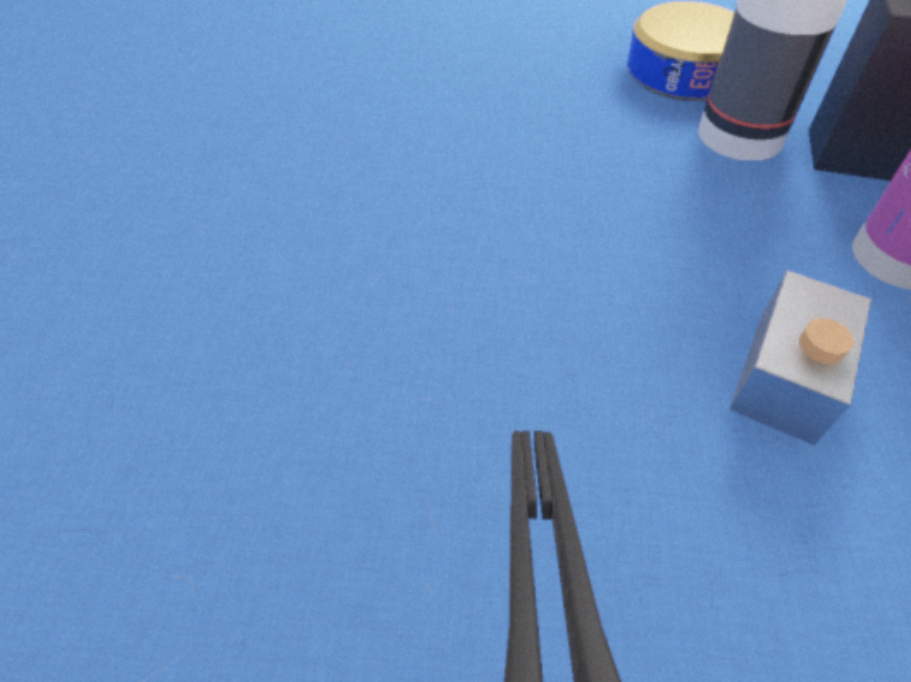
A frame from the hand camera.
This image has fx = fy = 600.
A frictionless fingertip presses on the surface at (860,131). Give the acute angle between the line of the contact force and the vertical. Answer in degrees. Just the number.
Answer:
90
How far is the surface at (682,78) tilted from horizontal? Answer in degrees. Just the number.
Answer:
90
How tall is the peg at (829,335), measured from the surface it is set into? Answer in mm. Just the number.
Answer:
7
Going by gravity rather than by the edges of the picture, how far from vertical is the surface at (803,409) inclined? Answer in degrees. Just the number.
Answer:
0
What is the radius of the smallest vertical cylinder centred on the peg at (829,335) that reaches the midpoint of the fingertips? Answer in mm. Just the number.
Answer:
147
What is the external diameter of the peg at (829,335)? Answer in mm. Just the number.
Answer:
18
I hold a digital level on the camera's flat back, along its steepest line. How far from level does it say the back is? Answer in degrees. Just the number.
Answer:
37
